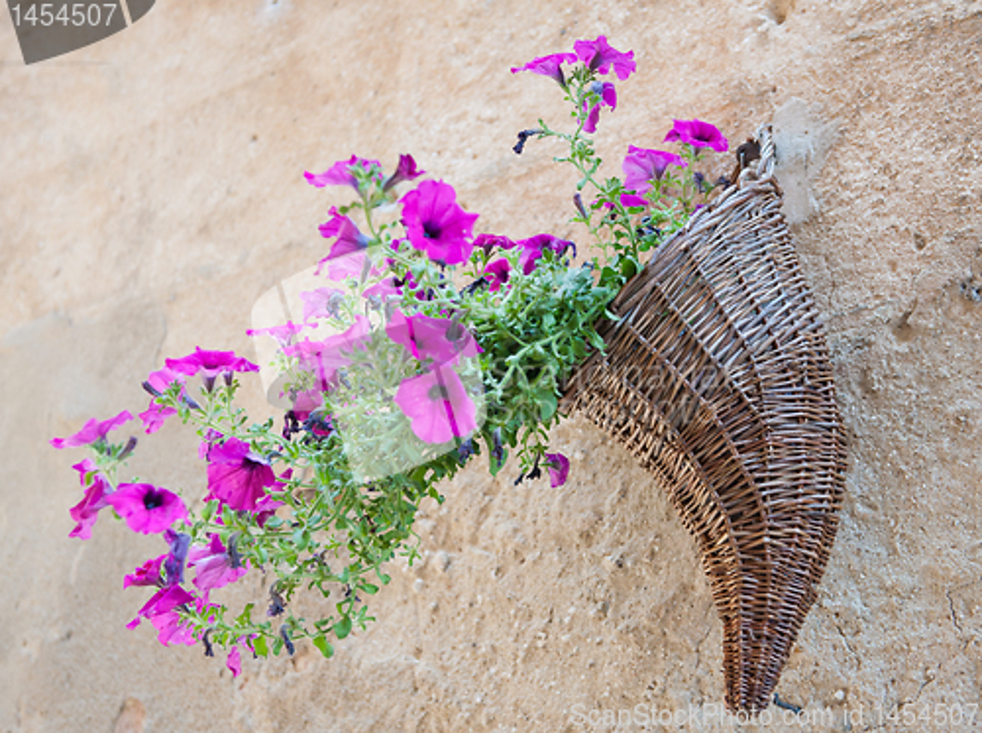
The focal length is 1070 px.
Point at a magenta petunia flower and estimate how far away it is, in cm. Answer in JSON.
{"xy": [431, 337], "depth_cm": 68.7}
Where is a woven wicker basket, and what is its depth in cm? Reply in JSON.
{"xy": [731, 415], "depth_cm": 76.8}
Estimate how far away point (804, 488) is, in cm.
78.8
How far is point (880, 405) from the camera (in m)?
0.902
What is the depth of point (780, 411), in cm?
78.2
